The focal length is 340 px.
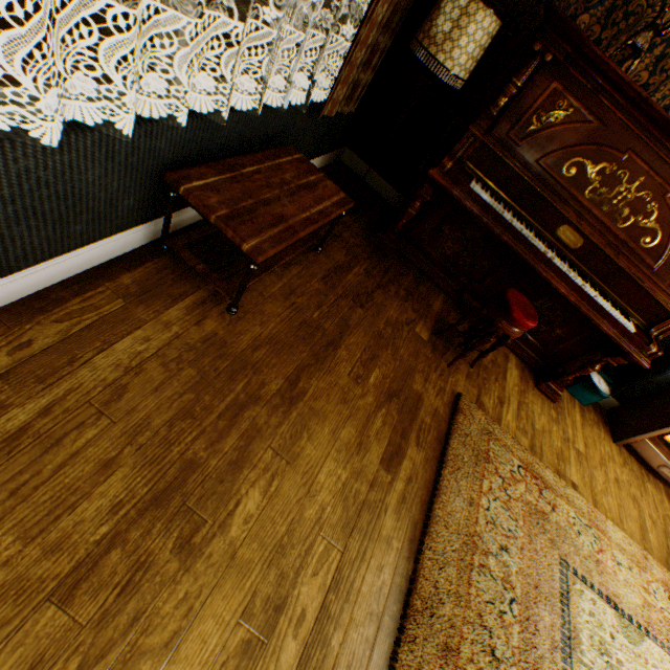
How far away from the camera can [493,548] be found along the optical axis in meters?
2.12

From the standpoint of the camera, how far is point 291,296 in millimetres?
2473

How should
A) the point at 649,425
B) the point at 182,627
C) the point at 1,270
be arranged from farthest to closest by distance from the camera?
1. the point at 649,425
2. the point at 1,270
3. the point at 182,627

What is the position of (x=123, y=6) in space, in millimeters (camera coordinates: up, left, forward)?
(4340, 2803, 4430)

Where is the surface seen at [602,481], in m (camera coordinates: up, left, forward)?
(-1.41, -2.59, 3.24)

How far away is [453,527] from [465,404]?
98cm

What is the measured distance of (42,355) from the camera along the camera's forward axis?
1499mm

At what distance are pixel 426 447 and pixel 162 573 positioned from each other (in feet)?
5.51

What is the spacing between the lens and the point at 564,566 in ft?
7.69

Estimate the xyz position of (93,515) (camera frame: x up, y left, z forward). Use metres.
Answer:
(-0.70, 0.94, 1.30)

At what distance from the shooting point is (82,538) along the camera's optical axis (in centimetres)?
125

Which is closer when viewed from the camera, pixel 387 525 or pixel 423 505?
pixel 387 525

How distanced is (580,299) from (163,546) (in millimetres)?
3339

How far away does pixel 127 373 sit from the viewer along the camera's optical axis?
163cm

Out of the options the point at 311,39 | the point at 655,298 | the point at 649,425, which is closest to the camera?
the point at 655,298

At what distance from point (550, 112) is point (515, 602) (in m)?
3.33

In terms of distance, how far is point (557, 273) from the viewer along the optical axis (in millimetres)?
2803

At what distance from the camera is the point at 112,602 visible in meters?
1.21

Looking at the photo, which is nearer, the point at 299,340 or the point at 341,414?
the point at 341,414

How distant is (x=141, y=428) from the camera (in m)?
1.54

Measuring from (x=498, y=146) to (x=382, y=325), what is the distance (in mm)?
1696

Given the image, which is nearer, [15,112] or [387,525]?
[15,112]

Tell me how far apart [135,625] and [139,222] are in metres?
1.87
